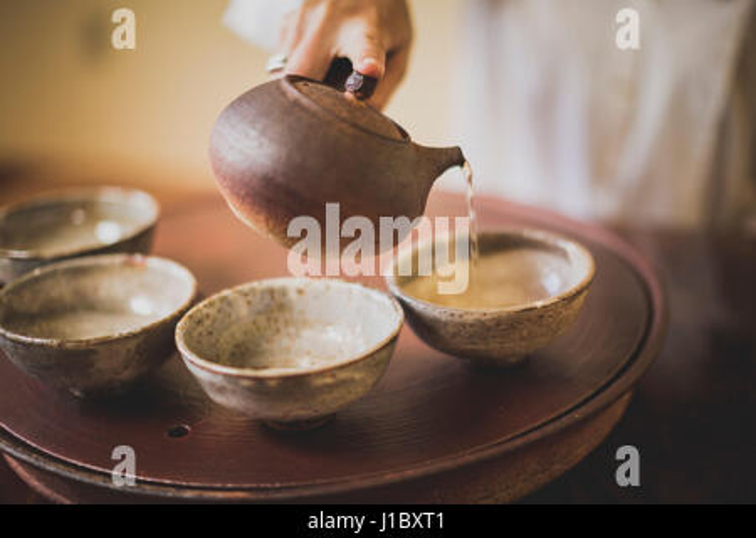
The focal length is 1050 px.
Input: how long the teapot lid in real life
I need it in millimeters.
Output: Approximately 63mm.
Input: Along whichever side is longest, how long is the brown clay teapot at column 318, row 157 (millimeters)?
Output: Approximately 111mm.
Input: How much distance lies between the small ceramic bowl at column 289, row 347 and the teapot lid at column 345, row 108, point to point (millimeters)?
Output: Approximately 147mm.
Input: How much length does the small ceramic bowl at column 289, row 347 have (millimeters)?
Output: Approximately 110mm.
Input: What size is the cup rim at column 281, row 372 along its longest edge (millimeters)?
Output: Approximately 102mm.
